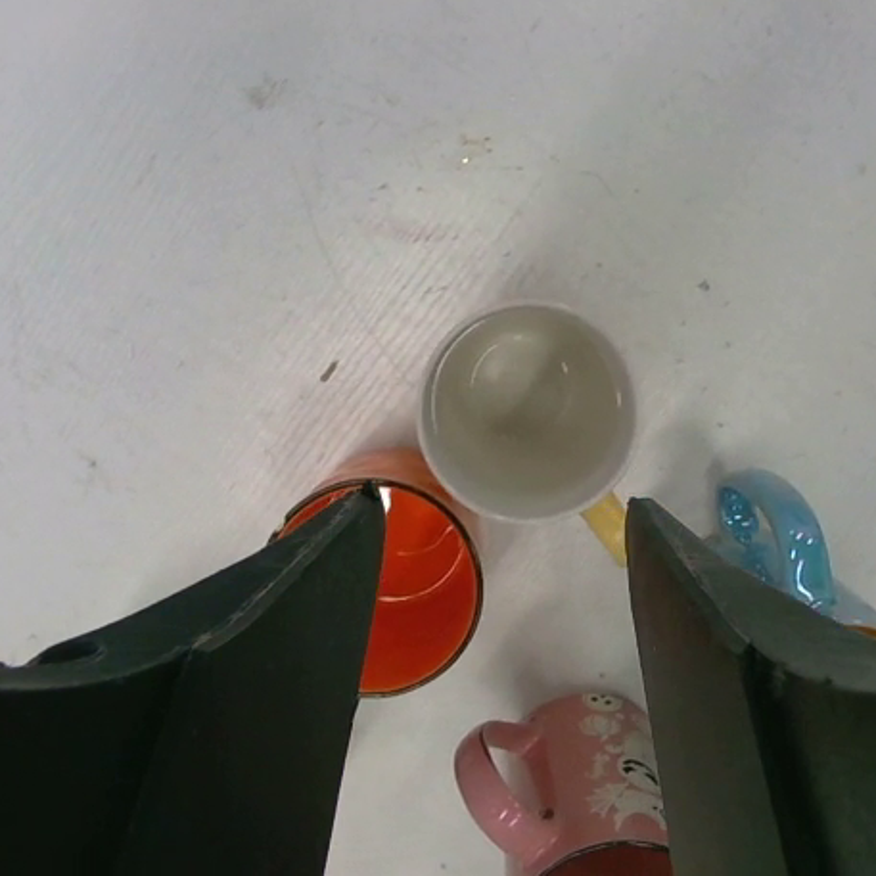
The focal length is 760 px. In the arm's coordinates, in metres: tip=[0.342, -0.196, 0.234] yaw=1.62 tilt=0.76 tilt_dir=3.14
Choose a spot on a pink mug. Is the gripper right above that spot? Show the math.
Pink mug: pixel (595, 823)
Going straight down, the gripper lands at: (497, 400)
Gap right in the picture ≈ 0.038 m
Gap up in the picture ≈ -0.154 m
Picture right, in the arm's axes = (cos(yaw), sin(yaw)) = (cos(1.62), sin(1.62)) = (-0.049, 0.999)
Picture up, in the arm's axes = (-sin(yaw), cos(yaw)) = (-0.999, -0.049)
Move = gap right × picture right + gap up × picture up = 0.038 × (-0.049, 0.999) + (-0.154) × (-0.999, -0.049) = (0.152, 0.046) m
New position = tip + move = (0.342, -0.196) + (0.152, 0.046) = (0.494, -0.150) m
Distance to move = √(0.152² + 0.046²) = 0.159 m
Lined up (within 0.02 m)? 0.159 ≥ 0.02, so no
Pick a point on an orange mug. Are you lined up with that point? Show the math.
Orange mug: pixel (428, 597)
Going straight down, the gripper lands at: (497, 400)
Gap right in the picture ≈ -0.033 m
Gap up in the picture ≈ -0.097 m
Picture right, in the arm's axes = (cos(yaw), sin(yaw)) = (cos(1.62), sin(1.62)) = (-0.049, 0.999)
Picture up, in the arm's axes = (-sin(yaw), cos(yaw)) = (-0.999, -0.049)
Move = gap right × picture right + gap up × picture up = -0.033 × (-0.049, 0.999) + (-0.097) × (-0.999, -0.049) = (0.099, -0.028) m
New position = tip + move = (0.342, -0.196) + (0.099, -0.028) = (0.441, -0.224) m
Distance to move = √(0.099² + (-0.028)²) = 0.103 m
Lined up (within 0.02 m)? 0.103 ≥ 0.02, so no
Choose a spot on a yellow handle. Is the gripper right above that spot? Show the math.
Yellow handle: pixel (608, 516)
Going straight down, the gripper lands at: (497, 400)
Gap right in the picture ≈ 0.041 m
Gap up in the picture ≈ -0.035 m
Picture right, in the arm's axes = (cos(yaw), sin(yaw)) = (cos(1.62), sin(1.62)) = (-0.049, 0.999)
Picture up, in the arm's axes = (-sin(yaw), cos(yaw)) = (-0.999, -0.049)
Move = gap right × picture right + gap up × picture up = 0.041 × (-0.049, 0.999) + (-0.035) × (-0.999, -0.049) = (0.033, 0.043) m
New position = tip + move = (0.342, -0.196) + (0.033, 0.043) = (0.375, -0.153) m
Distance to move = √(0.033² + 0.043²) = 0.054 m
Lined up (within 0.02 m)? 0.054 ≥ 0.02, so no
